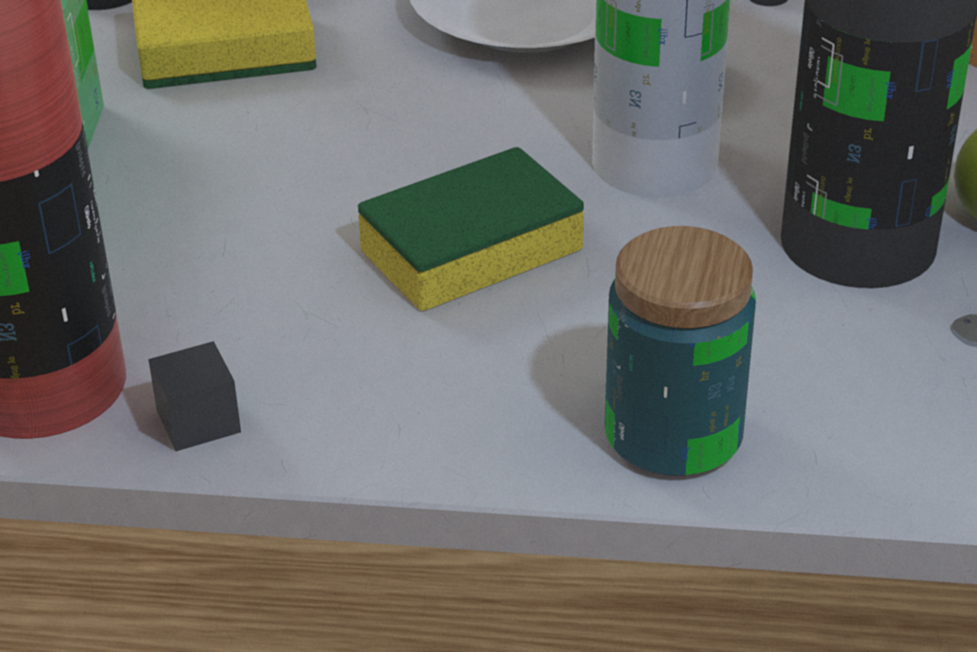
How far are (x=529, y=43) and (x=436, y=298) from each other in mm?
283

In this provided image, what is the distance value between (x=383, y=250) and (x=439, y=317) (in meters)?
0.052

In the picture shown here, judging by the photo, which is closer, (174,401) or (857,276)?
(174,401)

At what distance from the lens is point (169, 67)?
119.9 cm

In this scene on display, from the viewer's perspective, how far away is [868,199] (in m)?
0.994

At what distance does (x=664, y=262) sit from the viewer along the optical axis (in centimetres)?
87.2

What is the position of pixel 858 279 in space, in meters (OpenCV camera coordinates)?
(0.204, -0.026, 1.028)

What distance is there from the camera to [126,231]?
1.084 meters

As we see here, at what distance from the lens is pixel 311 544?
2.151m

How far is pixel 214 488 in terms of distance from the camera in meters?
0.914

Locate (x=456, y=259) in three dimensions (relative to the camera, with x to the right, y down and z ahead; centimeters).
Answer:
(-1.7, -3.6, 101.1)

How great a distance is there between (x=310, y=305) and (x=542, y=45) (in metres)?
0.275

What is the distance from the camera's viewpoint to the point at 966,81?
1.199m

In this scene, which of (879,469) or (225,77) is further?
(225,77)

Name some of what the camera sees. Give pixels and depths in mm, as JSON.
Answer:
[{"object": "jar", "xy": [678, 350], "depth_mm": 859}, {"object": "sponge", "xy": [221, 40], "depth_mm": 1194}]

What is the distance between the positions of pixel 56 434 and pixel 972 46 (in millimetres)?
637

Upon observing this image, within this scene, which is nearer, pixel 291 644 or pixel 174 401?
pixel 174 401

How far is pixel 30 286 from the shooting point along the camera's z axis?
2.914 ft
